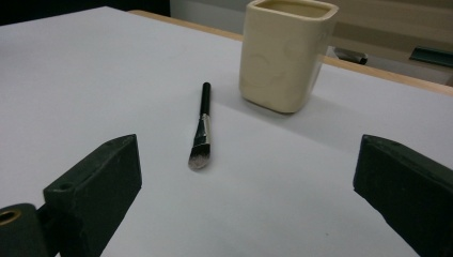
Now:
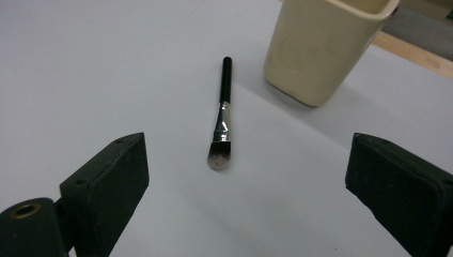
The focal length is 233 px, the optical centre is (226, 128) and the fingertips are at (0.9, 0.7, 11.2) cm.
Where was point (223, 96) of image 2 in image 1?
[203, 110]
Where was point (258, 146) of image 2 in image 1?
[237, 149]
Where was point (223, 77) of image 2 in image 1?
[203, 97]
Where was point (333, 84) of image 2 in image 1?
[300, 86]
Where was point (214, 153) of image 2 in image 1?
[194, 155]
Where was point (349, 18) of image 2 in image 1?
[296, 22]
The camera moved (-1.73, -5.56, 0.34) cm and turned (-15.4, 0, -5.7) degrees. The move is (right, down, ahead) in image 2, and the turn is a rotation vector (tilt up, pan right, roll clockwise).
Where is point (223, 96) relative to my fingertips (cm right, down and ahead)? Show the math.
Match in image 1: (203, 110)
Lens distortion: small
Without the rotation = (203, 110) rotated by (15.4, 0, 5.7) degrees = (207, 42)
Parallax in y = 42 - 96 = -54 px
Pixels from centre = 42 - 128 = -86 px
Depth = (focal length * move down - pixels from centre * move ahead) / parallax = (233 * (-5.56) - (-86) * 0.34) / (-54) = (-1295.48 - (-29.24)) / (-54) = -1266.24 / (-54) = 23.4 cm
Right of the camera = (x - centre x) * depth / focal length = (223 - 226) * 23.4 / 233 = -0.3 cm
Down from the camera = (y - centre y) * depth / focal length = (96 - 128) * 23.4 / 233 = -3.2 cm
Offset = (right, down, depth) - fingertips = (-0.3, -3.2, 23.4) - (0.9, 0.7, 11.2) = (-1.2, -3.9, 12.2) cm
Between the fingers? no
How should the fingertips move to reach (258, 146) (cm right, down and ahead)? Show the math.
Match in image 1: (237, 149)
Lens distortion: small
Without the rotation = (237, 149) rotated by (15.4, 0, 5.7) degrees = (238, 87)
Parallax in y = 87 - 146 = -59 px
Pixels from centre = 87 - 128 = -41 px
Depth = (focal length * move down - pixels from centre * move ahead) / parallax = (233 * (-5.56) - (-41) * 0.34) / (-59) = (-1295.48 - (-13.94)) / (-59) = -1281.54 / (-59) = 21.7 cm
Right of the camera = (x - centre x) * depth / focal length = (258 - 226) * 21.7 / 233 = 3.0 cm
Down from the camera = (y - centre y) * depth / focal length = (146 - 128) * 21.7 / 233 = 1.7 cm
Offset = (right, down, depth) - fingertips = (3.0, 1.7, 21.7) - (0.9, 0.7, 11.2) = (2.1, 1.0, 10.5) cm
Between the fingers? no
